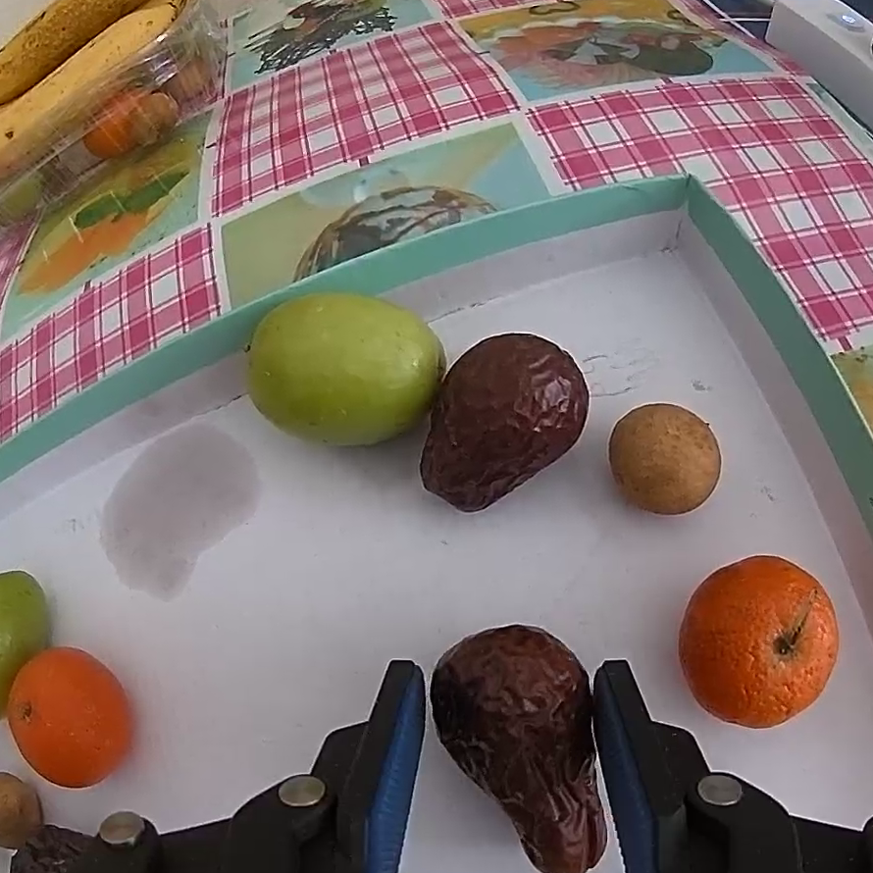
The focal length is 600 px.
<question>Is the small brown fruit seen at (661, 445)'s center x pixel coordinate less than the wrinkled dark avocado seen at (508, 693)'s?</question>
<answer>no</answer>
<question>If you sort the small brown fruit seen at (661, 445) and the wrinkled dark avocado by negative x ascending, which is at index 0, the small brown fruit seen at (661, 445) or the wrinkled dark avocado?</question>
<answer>the small brown fruit</answer>
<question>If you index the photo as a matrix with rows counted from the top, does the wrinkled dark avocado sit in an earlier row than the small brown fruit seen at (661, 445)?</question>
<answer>no</answer>
